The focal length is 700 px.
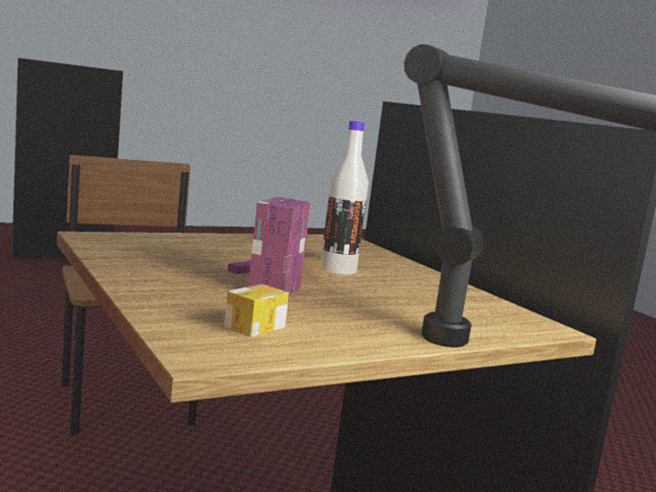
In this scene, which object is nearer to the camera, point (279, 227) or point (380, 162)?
point (279, 227)

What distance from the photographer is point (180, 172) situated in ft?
8.48

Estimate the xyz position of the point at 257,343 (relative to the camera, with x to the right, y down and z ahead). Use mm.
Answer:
(-97, 133, 960)

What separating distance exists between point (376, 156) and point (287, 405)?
1.21m

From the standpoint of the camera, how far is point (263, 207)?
115.4 centimetres

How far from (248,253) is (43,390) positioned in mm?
1446

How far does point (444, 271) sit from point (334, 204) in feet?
1.31

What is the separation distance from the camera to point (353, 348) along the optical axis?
0.99 m

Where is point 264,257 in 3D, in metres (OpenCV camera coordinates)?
(-0.106, 0.018, 1.168)

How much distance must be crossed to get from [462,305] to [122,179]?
5.776ft

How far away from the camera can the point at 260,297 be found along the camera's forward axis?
985mm

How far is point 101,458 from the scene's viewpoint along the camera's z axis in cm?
213.0

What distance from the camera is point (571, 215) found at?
4.201 feet

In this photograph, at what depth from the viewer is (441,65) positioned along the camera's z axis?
1.00m

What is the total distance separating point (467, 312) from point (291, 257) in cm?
32.9

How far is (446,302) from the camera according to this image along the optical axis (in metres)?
1.04

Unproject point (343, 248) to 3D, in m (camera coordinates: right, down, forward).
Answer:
(0.032, 0.006, 1.394)

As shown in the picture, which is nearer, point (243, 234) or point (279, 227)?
point (279, 227)

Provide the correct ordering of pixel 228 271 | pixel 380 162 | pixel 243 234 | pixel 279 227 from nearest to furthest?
pixel 279 227 → pixel 228 271 → pixel 243 234 → pixel 380 162

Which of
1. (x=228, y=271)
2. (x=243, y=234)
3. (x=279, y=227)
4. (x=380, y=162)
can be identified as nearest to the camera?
(x=279, y=227)

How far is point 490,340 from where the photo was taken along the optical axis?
1097mm

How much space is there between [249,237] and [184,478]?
2.838 feet

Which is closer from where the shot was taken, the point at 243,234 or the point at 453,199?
the point at 453,199
